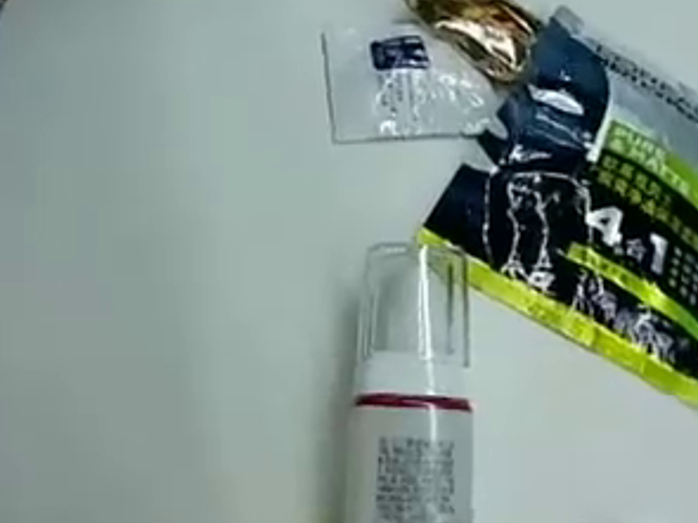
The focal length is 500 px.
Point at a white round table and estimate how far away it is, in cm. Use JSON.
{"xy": [131, 273], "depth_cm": 14.0}
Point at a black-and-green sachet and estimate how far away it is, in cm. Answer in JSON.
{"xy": [616, 202], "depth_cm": 16.8}
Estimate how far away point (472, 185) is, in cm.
16.4
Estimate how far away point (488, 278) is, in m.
0.153
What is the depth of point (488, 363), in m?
0.144
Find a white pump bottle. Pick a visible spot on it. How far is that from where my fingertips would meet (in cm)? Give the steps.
Where the fingertips would meet: at (450, 522), depth ≈ 12.8 cm
White pump bottle: at (408, 462), depth ≈ 10.6 cm
Ahead = object depth - fingertip depth = 10.6 - 12.8 = -2.2 cm
Right of the fingertips ≈ -1.2 cm
Down from the fingertips ≈ -2.4 cm
Straight-line distance = sqrt(ahead^2 + right^2 + down^2) = sqrt((-2.2)^2 + (-1.2)^2 + (-2.4)^2) = 3.5 cm
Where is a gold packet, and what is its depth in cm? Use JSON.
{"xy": [474, 15], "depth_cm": 19.4}
